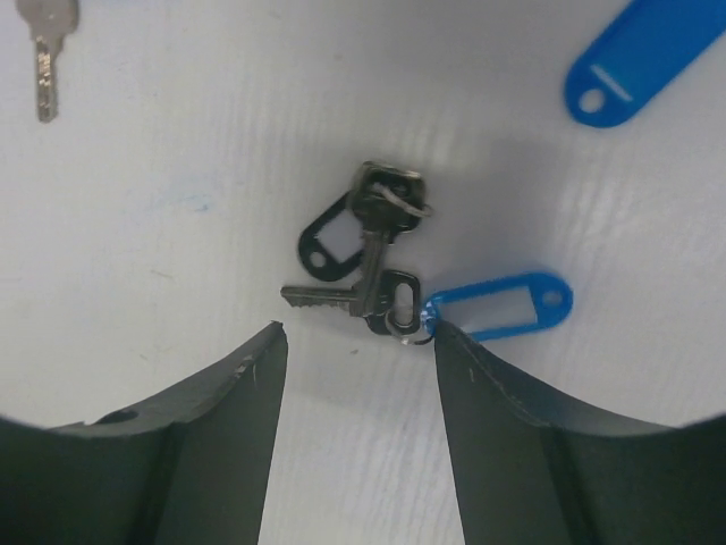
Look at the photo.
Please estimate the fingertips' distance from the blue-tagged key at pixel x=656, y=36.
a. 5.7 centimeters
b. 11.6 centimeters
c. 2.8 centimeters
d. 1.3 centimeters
b
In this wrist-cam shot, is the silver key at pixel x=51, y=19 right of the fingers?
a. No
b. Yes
a
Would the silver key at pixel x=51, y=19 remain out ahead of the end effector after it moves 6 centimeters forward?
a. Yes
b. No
a
